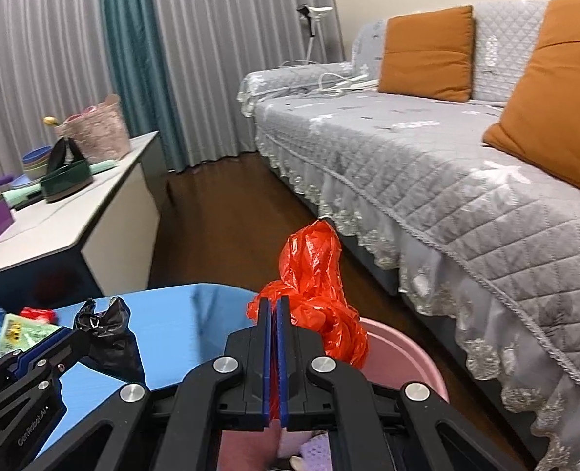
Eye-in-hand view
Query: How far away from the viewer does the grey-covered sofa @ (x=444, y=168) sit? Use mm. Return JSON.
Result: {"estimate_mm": 387}
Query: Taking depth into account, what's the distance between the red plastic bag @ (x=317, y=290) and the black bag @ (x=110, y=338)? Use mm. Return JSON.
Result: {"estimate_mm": 145}
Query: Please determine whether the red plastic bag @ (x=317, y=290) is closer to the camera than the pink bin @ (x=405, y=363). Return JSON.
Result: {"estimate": true}
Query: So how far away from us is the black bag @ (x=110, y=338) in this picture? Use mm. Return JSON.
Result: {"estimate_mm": 172}
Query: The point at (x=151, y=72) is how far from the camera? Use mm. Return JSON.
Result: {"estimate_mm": 1663}
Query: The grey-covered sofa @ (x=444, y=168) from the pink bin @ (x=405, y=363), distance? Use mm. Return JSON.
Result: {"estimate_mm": 272}
